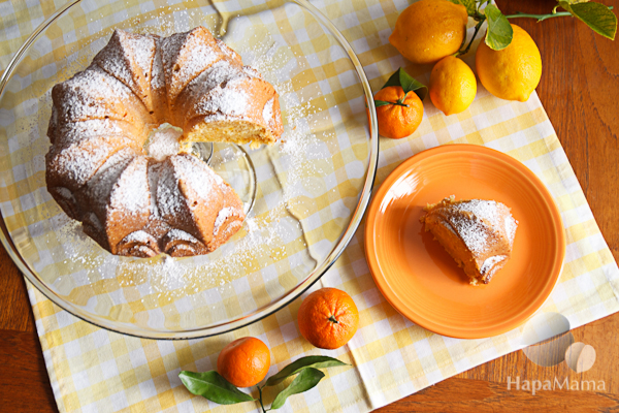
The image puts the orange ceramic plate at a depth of 23.7 inches.
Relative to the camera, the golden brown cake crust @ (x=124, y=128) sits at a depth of 20.3 inches.
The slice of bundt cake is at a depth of 22.4 inches.
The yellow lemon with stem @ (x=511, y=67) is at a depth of 22.9 inches.
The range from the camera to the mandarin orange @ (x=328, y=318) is 22.1 inches.
